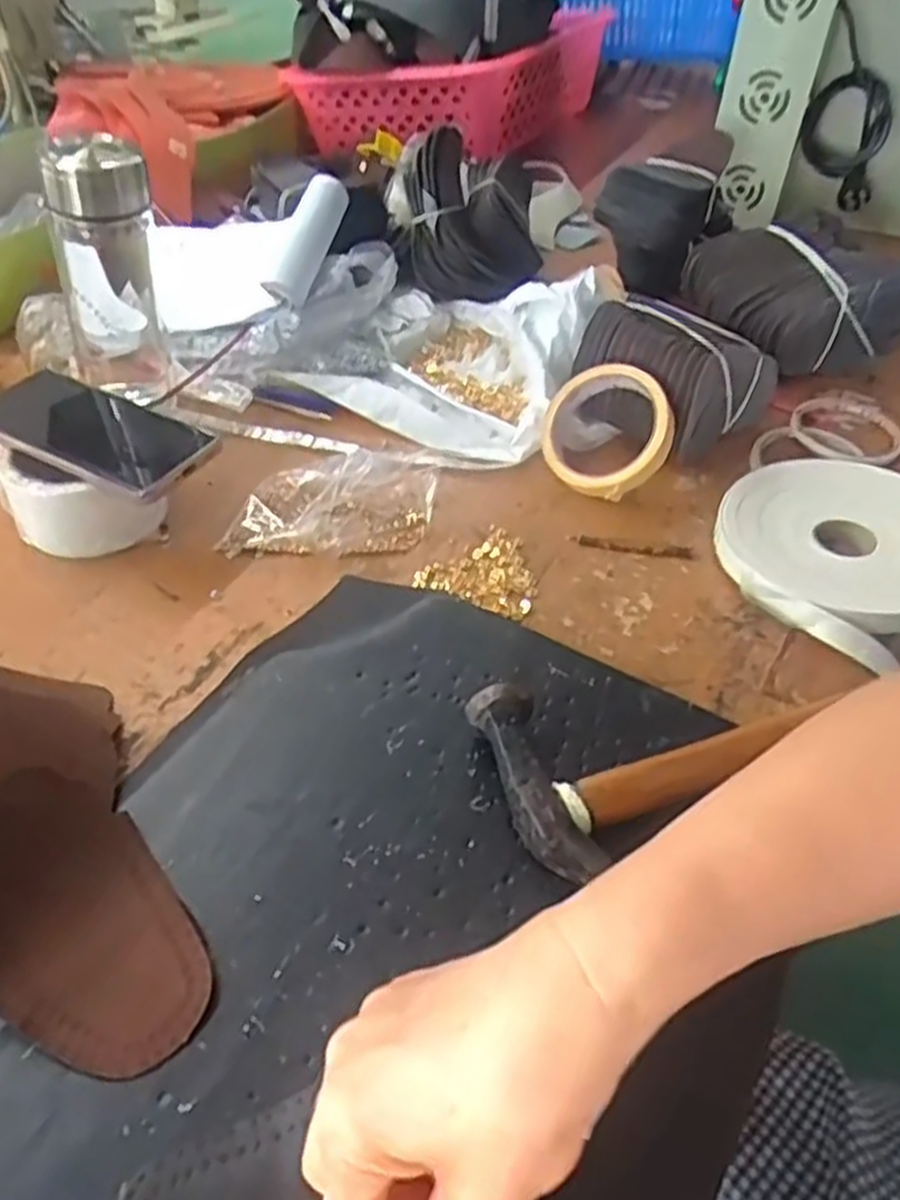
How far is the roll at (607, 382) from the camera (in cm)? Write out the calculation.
Endpoints: (614, 363), (614, 502)
True span ~ 10.2 cm
Span in pixels = 502 - 363 = 139 px
Focal length ~ 850 px
Depth = focal length * true span / span in pixels = 850 * 10.2 / 139 = 62.4 cm
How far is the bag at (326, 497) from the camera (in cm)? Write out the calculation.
Endpoints: (231, 522), (431, 519)
True span ~ 14.1 cm
Span in pixels = sqrt((431 - 231)**2 + (522 - 519)**2) = 200 px
Depth = focal length * true span / span in pixels = 850 * 14.1 / 200 = 59.9 cm
